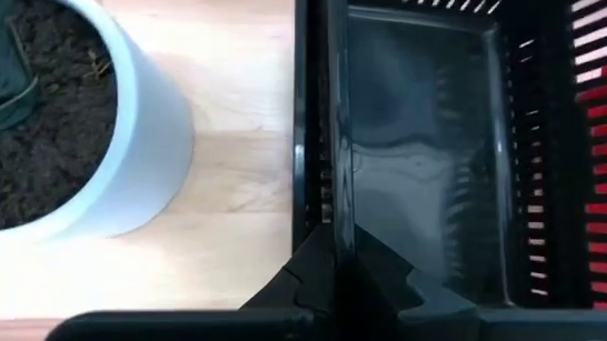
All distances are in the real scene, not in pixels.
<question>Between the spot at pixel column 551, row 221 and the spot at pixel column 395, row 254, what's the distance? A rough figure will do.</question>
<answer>14 cm</answer>
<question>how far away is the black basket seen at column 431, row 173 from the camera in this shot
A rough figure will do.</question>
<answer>19 cm</answer>
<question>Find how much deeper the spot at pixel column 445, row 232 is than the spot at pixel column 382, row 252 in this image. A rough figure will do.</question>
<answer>11 cm</answer>
